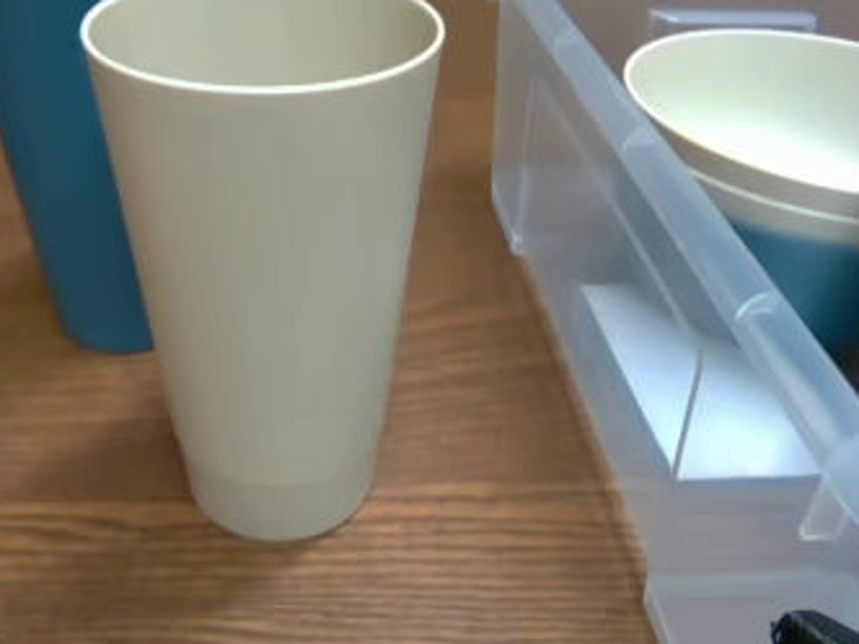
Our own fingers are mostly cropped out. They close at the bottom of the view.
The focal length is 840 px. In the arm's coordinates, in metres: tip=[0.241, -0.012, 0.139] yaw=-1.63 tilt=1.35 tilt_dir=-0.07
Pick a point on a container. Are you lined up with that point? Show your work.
Container: at (785, 515)
Spot straight below the gripper: below the picture
Gap right in the picture ≈ 0.097 m
Gap up in the picture ≈ 0.068 m
Picture right, in the arm's axes = (cos(yaw), sin(yaw)) = (cos(-1.63), sin(-1.63)) = (-0.059, -0.998)
Picture up, in the arm's axes = (-sin(yaw), cos(yaw)) = (0.998, -0.059)
Move = gap right * picture right + gap up * picture up = 0.097 * (-0.059, -0.998) + 0.068 * (0.998, -0.059) = (0.062, -0.101) m
Target = tip + move = (0.241, -0.012) + (0.062, -0.101) = (0.303, -0.113) m
Length of the move = sqrt(0.062^2 + (-0.101)^2) = 0.119 m
Lined up (within 0.02 m)? 0.119 >= 0.02, so no
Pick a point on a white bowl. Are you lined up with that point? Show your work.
White bowl: at (818, 120)
Spot straight below the gripper: below the picture
Gap right in the picture ≈ 0.231 m
Gap up in the picture ≈ 0.341 m
Picture right, in the arm's axes = (cos(yaw), sin(yaw)) = (cos(-1.63), sin(-1.63)) = (-0.059, -0.998)
Picture up, in the arm's axes = (-sin(yaw), cos(yaw)) = (0.998, -0.059)
Move = gap right * picture right + gap up * picture up = 0.231 * (-0.059, -0.998) + 0.341 * (0.998, -0.059) = (0.327, -0.251) m
Target = tip + move = (0.241, -0.012) + (0.327, -0.251) = (0.568, -0.263) m
Length of the move = sqrt(0.327^2 + (-0.251)^2) = 0.412 m
Lined up (within 0.02 m)? 0.412 >= 0.02, so no
